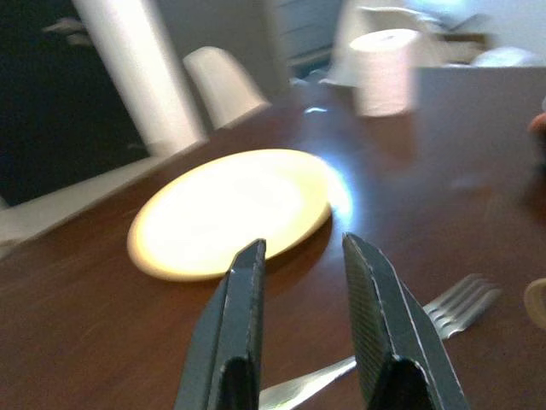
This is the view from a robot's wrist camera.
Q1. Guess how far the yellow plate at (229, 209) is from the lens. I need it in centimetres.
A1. 37.3 centimetres

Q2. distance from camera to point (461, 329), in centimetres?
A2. 20.1 centimetres

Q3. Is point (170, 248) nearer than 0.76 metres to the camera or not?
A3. Yes

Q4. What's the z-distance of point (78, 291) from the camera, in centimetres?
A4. 32.0 centimetres

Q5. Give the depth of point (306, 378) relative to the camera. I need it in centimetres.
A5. 20.2 centimetres

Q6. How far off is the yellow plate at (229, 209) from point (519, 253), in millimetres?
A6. 258 millimetres

